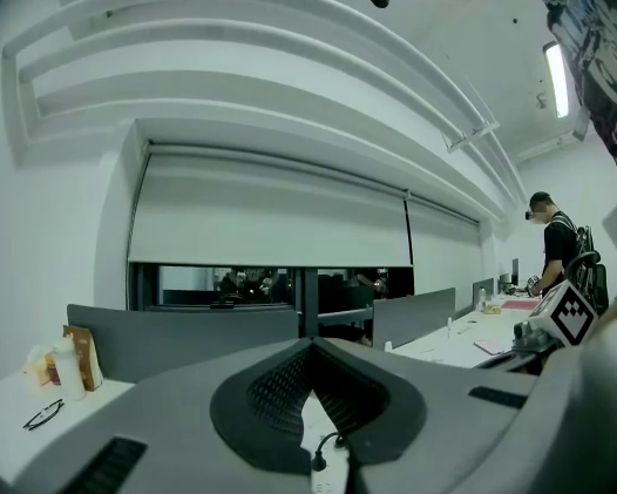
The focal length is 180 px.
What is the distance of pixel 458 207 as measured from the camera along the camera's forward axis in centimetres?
153.9

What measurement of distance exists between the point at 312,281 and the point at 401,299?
46.4 centimetres

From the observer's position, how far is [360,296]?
129.3 cm

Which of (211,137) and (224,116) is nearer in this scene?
(224,116)

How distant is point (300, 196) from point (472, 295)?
2.264 m

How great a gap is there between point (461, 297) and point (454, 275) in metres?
0.295

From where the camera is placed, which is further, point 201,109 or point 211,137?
point 211,137

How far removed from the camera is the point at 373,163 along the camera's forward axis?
1.004 metres

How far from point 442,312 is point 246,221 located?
1250 mm

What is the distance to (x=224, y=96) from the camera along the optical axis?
2.231ft

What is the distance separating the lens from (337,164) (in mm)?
1024

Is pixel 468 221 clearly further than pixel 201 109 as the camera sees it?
Yes

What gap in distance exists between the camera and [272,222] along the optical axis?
888 millimetres

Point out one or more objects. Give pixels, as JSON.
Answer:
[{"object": "person", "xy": [555, 249]}]

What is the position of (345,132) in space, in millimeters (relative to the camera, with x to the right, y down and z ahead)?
(222, -697, 958)

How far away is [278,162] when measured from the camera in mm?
926

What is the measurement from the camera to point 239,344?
481 millimetres

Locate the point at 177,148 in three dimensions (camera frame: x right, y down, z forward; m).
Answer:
(-0.666, -0.510, 0.722)
